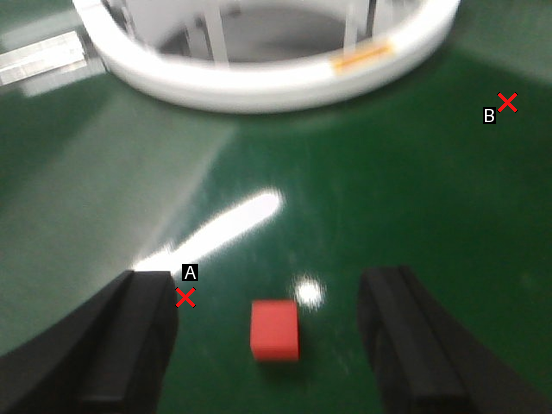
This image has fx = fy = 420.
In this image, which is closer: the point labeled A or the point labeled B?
The point labeled A
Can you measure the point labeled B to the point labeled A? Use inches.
17 inches
